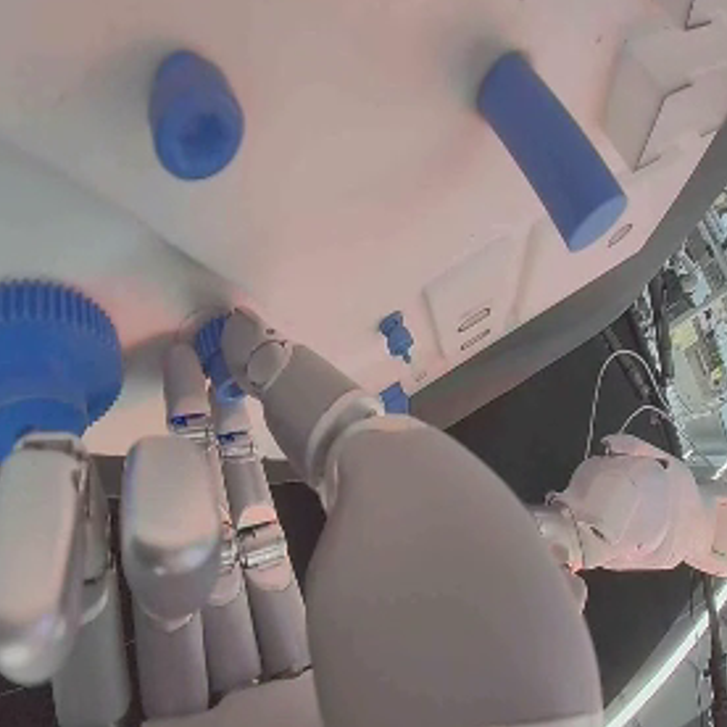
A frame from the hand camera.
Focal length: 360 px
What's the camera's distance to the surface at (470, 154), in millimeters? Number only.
101

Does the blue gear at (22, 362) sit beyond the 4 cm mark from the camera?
yes

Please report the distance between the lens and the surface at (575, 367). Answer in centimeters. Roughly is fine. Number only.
74

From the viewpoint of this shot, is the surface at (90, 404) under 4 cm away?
no

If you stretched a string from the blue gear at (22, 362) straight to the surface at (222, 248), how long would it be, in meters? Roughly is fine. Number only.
0.06

